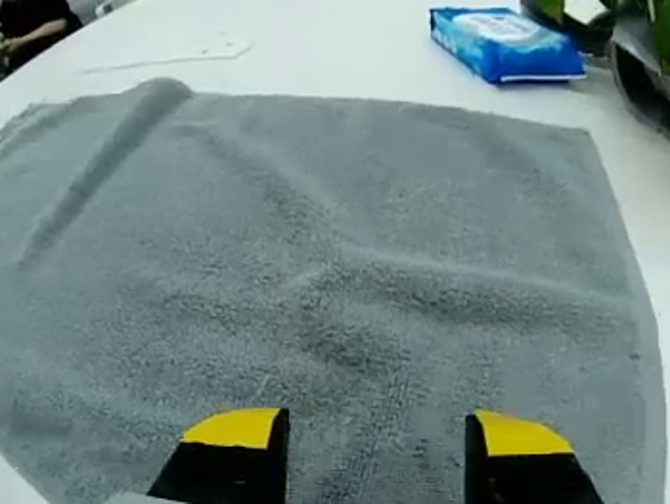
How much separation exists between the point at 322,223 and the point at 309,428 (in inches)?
4.55

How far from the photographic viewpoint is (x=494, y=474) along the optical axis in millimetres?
74

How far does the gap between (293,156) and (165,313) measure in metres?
0.139

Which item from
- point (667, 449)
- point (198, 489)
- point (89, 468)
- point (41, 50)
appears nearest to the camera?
point (198, 489)

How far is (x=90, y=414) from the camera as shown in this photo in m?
0.160

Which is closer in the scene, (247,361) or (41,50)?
(247,361)

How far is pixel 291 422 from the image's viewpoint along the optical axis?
0.154m

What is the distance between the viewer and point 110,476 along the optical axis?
0.139 metres

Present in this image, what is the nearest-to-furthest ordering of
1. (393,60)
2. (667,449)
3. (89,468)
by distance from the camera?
(667,449) < (89,468) < (393,60)

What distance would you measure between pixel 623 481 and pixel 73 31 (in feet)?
8.319

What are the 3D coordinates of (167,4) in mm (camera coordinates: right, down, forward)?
(-404, -559, 751)

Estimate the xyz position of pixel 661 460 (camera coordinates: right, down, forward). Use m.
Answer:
(0.132, 0.092, 0.110)

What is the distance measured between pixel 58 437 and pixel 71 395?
2.5 cm

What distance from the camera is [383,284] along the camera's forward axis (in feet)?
0.642

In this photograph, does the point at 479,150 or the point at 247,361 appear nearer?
the point at 247,361

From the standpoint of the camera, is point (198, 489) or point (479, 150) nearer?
point (198, 489)

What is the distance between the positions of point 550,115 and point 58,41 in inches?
92.55

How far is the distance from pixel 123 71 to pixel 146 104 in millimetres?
184

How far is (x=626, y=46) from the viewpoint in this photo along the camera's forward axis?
0.229 meters

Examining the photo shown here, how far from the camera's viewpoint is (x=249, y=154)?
28.2 cm

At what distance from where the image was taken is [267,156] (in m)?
0.277

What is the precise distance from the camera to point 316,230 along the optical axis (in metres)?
0.225

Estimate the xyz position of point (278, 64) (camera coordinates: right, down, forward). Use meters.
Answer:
(-0.062, -0.196, 0.390)
